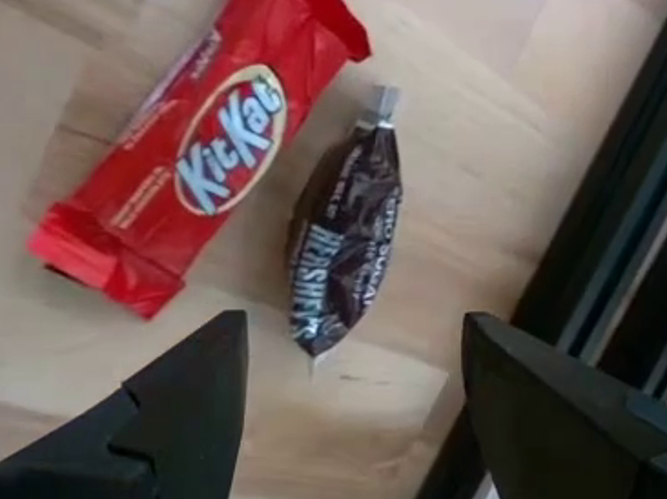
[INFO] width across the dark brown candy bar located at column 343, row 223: 1.1 inches.
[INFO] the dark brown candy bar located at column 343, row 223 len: 2.6 inches.
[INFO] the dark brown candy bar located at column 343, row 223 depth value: 6.0 inches.
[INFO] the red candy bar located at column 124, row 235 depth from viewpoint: 5.4 inches.
